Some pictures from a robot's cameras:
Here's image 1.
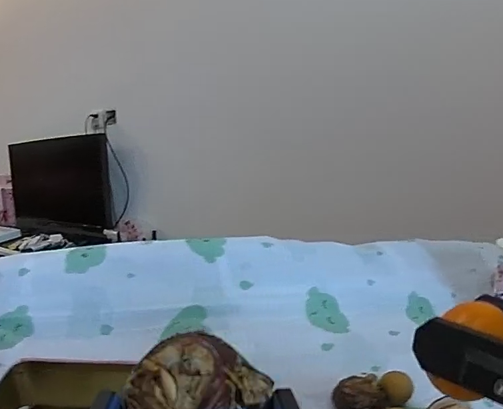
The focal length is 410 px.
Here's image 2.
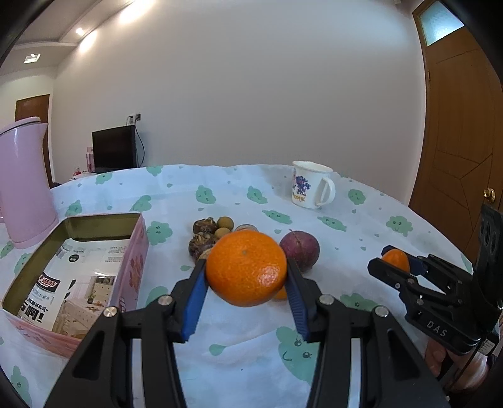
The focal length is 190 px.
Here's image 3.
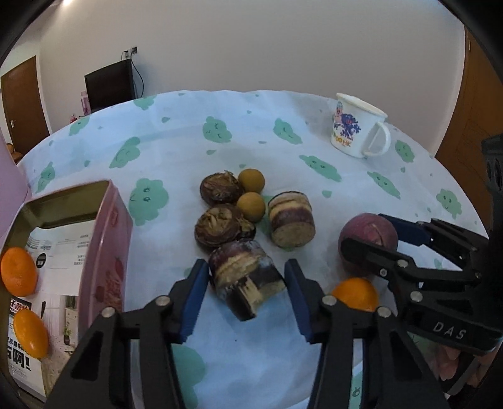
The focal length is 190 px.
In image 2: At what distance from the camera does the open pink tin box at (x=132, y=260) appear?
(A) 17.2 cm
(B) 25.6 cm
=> (A) 17.2 cm
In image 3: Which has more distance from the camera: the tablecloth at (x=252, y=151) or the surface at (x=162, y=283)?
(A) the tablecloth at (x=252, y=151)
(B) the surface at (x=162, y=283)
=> (A) the tablecloth at (x=252, y=151)
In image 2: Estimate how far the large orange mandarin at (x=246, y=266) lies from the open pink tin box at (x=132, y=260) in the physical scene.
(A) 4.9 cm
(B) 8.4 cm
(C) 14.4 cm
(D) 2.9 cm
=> (C) 14.4 cm
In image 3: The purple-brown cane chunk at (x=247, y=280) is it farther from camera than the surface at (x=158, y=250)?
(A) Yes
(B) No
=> (B) No
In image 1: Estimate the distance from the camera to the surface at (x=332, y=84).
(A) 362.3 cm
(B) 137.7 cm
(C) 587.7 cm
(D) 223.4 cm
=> (B) 137.7 cm
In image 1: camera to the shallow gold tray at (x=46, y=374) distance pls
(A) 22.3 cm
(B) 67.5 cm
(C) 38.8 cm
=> (A) 22.3 cm
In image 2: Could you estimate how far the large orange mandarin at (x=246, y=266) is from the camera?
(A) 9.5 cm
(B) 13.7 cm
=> (A) 9.5 cm
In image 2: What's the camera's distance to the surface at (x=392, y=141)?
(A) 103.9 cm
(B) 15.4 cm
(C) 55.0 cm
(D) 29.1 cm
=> (A) 103.9 cm
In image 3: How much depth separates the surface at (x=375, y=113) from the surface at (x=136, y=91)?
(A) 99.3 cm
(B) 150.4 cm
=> (A) 99.3 cm
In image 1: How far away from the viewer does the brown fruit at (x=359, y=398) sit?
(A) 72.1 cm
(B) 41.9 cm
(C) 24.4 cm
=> (C) 24.4 cm
